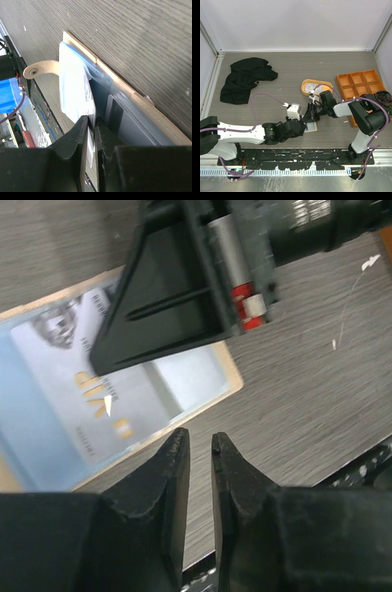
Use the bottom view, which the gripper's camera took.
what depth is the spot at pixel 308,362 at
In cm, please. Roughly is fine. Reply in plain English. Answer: From the lens, the spot at pixel 308,362 is about 28 cm away.
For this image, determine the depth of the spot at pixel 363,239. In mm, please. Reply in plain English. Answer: In camera coordinates, the spot at pixel 363,239 has a depth of 307 mm.
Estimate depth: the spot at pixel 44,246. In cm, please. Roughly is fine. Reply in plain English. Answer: The estimated depth of the spot at pixel 44,246 from the camera is 20 cm.
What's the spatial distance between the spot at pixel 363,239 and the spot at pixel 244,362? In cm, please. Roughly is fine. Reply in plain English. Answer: The estimated distance from the spot at pixel 244,362 to the spot at pixel 363,239 is 17 cm.
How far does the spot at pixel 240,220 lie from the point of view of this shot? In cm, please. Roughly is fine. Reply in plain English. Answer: In this image, the depth of the spot at pixel 240,220 is roughly 14 cm.
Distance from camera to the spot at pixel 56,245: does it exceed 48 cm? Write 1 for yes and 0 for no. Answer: 0
